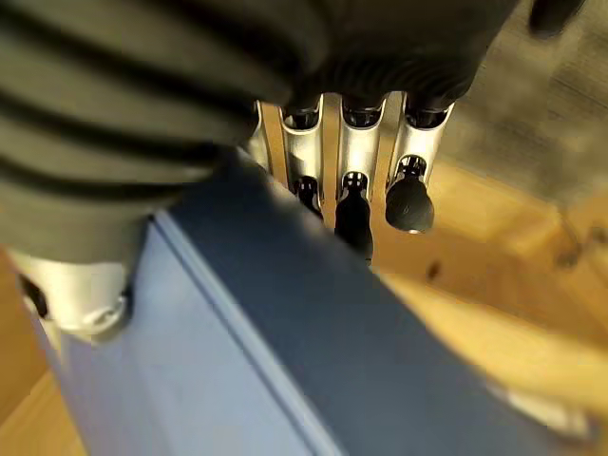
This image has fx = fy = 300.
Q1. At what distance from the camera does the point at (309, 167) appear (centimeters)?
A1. Estimated at 14.0 centimeters.

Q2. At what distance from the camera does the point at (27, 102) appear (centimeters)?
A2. Estimated at 4.8 centimeters.

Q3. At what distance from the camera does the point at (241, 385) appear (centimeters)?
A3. Estimated at 6.9 centimeters.

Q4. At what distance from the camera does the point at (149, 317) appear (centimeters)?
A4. Estimated at 9.2 centimeters.

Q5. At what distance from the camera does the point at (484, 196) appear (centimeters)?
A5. Estimated at 68.3 centimeters.

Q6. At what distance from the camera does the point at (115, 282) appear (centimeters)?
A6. Estimated at 8.3 centimeters.

